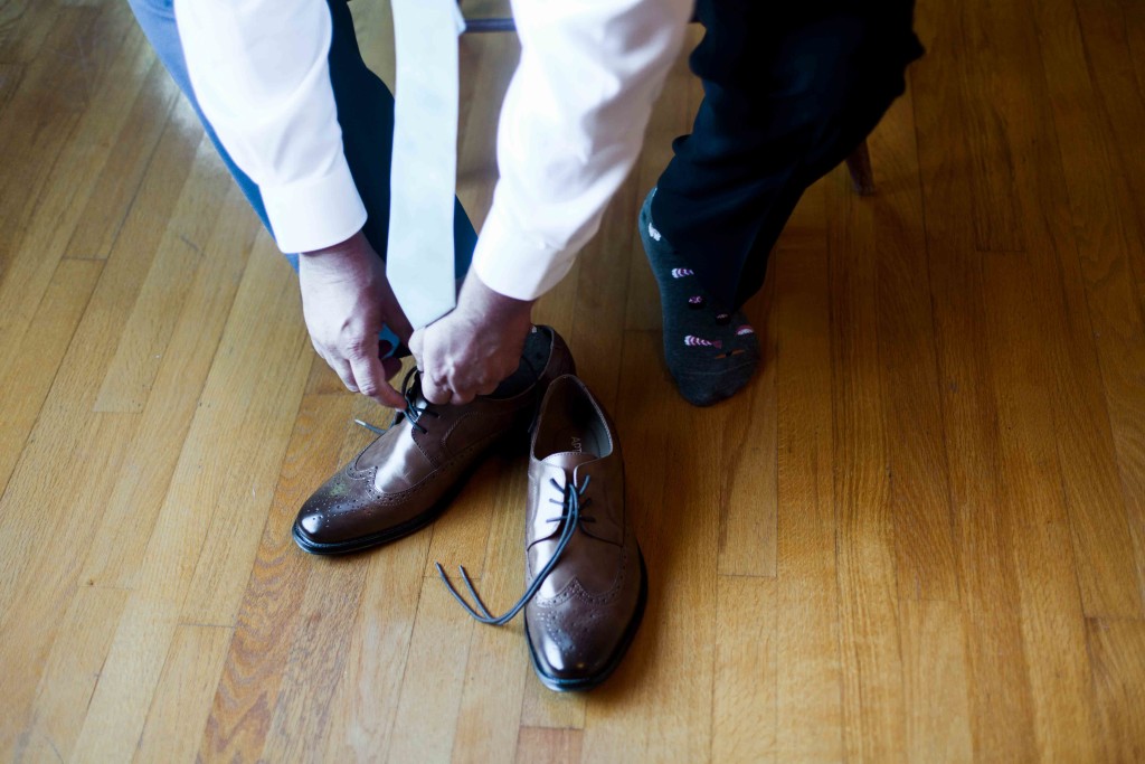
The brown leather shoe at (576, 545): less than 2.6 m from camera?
yes

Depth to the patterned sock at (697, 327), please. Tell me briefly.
Roughly 1.39 m.

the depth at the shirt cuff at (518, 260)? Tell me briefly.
1.10 m or so.

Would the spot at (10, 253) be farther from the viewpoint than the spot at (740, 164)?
yes

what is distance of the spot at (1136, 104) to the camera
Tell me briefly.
Roughly 1.59 m.

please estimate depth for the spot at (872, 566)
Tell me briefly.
1.28 m.

